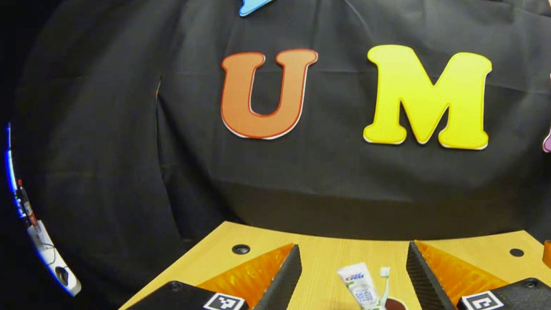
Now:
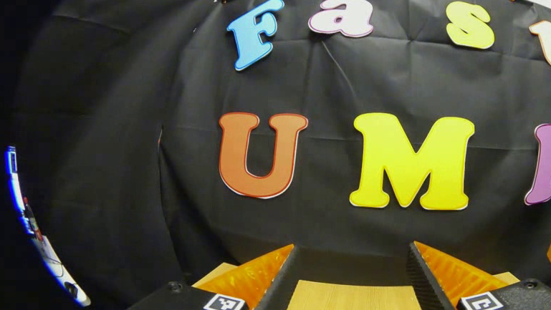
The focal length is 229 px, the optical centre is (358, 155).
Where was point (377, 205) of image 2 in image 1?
[393, 141]
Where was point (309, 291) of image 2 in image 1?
[320, 244]
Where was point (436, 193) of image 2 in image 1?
[456, 129]
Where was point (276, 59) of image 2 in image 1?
[284, 2]
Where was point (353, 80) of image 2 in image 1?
[366, 16]
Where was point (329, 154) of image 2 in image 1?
[341, 87]
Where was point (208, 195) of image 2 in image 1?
[208, 142]
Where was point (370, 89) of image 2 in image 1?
[384, 24]
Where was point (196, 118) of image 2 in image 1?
[197, 64]
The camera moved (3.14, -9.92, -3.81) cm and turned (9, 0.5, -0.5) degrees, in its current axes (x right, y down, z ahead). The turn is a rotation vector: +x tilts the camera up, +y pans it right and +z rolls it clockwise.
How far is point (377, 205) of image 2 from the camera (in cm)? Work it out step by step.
Same point in image 1: (393, 141)
Lens distortion: too large to triangulate
Depth by eye: about 59.0 cm
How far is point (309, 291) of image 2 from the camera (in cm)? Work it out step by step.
Same point in image 1: (320, 244)
Lens distortion: too large to triangulate
Depth by eye: about 56.4 cm
